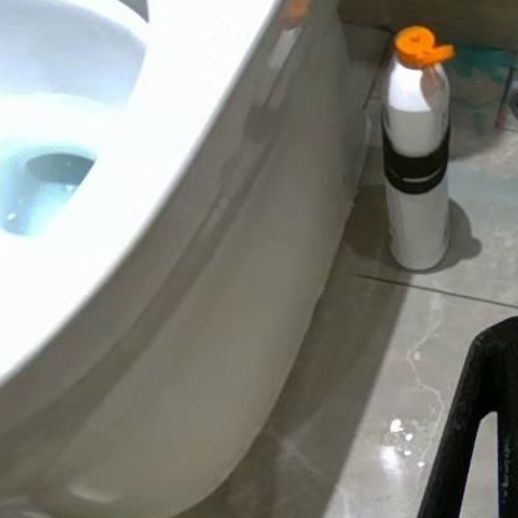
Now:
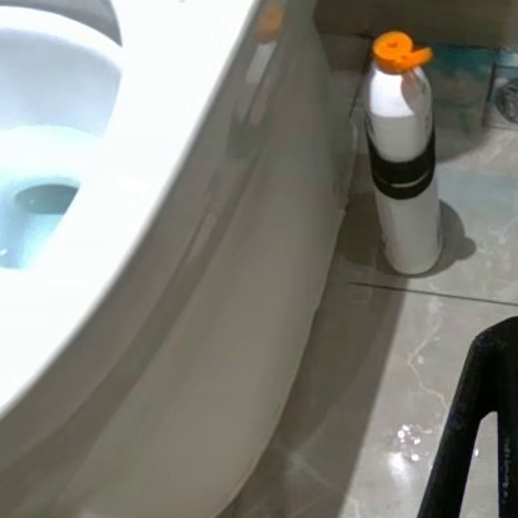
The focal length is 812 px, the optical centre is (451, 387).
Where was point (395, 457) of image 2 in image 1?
[387, 451]
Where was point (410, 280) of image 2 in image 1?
[413, 275]
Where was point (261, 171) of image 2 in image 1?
[275, 156]
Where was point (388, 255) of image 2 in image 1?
[394, 249]
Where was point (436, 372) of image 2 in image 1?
[433, 369]
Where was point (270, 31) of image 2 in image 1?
[295, 18]
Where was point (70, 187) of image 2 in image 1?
[85, 159]
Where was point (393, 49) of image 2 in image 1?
[415, 44]
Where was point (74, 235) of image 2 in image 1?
[87, 206]
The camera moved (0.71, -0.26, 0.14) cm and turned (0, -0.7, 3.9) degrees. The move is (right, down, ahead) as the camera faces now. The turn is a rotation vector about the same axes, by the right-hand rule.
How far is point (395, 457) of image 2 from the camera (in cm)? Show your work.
Match in image 1: (387, 451)
Lens distortion: small
Without the rotation = (387, 451) rotated by (0, 0.7, -3.9) degrees = (401, 455)
Shift in x = 401 − 395 = 6 px, too small to triangulate
Estimated depth ≈ 77.0 cm
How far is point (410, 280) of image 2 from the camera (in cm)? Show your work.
Match in image 1: (413, 275)
Lens distortion: small
Without the rotation = (413, 275) rotated by (0, 0.7, -3.9) degrees = (415, 278)
Shift in x = 415 − 410 = 5 px, too small to triangulate
Estimated depth ≈ 85.0 cm
